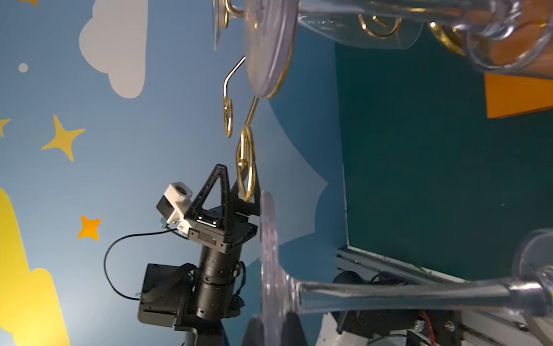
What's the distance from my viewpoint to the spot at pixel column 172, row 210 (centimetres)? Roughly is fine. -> 48 centimetres.
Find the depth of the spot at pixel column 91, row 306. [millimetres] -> 735 millimetres.
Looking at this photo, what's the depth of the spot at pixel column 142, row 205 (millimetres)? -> 776 millimetres.
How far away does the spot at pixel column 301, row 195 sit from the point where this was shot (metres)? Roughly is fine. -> 0.87 metres.
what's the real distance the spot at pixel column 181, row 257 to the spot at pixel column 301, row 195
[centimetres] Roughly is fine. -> 34 centimetres.
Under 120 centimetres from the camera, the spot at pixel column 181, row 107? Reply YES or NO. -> YES.
